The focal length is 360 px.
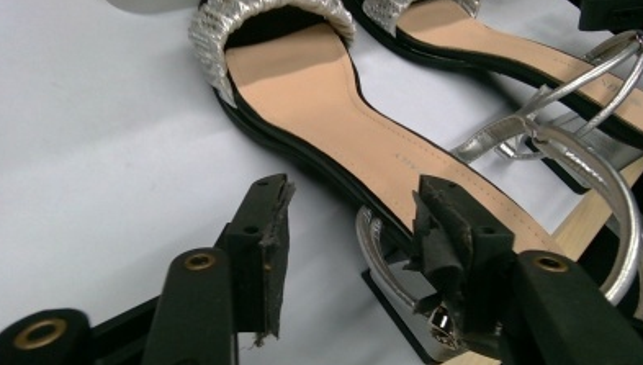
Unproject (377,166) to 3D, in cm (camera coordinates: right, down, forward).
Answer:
(2.5, -0.7, 16.1)

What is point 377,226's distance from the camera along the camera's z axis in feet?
0.51

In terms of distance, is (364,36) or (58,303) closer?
(58,303)

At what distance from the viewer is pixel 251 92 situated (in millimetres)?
179

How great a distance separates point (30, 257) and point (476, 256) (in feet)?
0.49

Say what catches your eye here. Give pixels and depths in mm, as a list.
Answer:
- silver ankle strap [375,257]: 150 mm

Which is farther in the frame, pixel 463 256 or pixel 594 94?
pixel 594 94

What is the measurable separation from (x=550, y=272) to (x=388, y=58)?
212 mm

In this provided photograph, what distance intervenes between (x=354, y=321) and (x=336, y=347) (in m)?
0.01

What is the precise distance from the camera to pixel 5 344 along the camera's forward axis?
0.05m

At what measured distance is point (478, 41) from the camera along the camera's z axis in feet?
0.84

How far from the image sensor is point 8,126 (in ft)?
0.50

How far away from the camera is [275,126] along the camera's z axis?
0.563ft

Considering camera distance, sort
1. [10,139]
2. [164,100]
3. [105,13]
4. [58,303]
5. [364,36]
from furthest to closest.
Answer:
[364,36] > [105,13] > [164,100] > [10,139] > [58,303]

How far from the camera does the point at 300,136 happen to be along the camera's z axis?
0.555 feet

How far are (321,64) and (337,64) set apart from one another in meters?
0.01

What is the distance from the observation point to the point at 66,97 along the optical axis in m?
0.17

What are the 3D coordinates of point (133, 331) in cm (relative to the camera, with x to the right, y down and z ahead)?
(-3.5, 2.8, 6.6)
